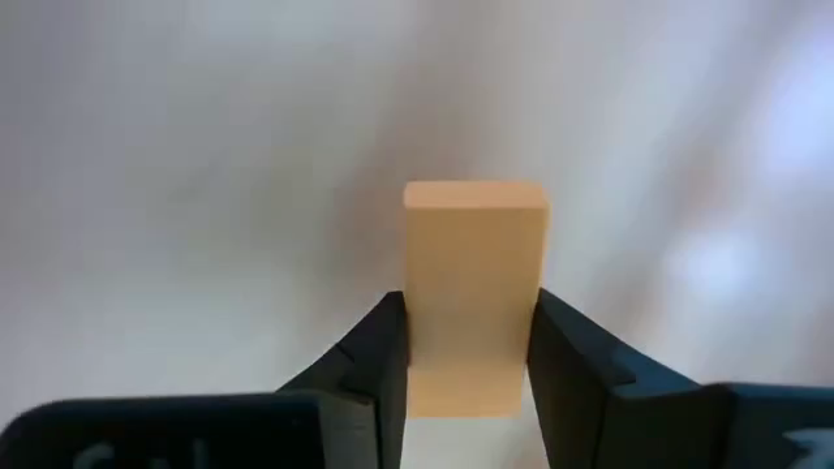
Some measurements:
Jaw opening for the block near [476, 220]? 29 millimeters
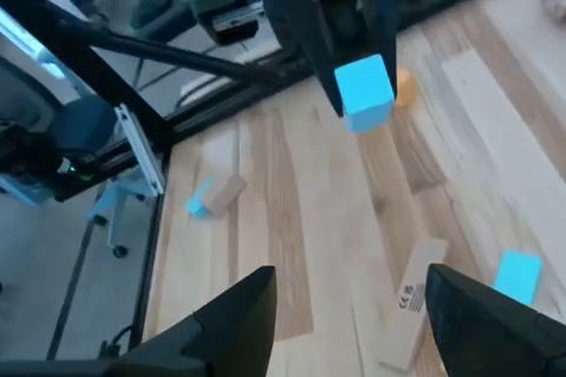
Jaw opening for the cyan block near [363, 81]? 29 millimeters
